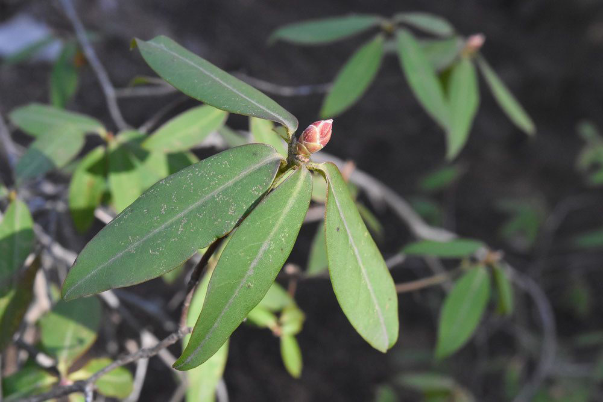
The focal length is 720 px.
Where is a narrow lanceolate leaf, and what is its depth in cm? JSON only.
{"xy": [173, 219], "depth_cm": 25.2}
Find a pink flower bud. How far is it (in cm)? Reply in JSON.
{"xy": [315, 137], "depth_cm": 25.9}
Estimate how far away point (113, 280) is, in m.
0.246
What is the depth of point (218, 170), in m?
0.256
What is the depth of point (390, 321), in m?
0.282
